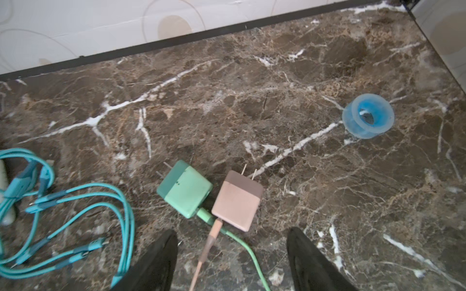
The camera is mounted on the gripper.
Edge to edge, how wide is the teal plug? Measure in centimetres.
Approximately 4.6 cm
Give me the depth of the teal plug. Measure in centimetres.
Approximately 17.1 cm
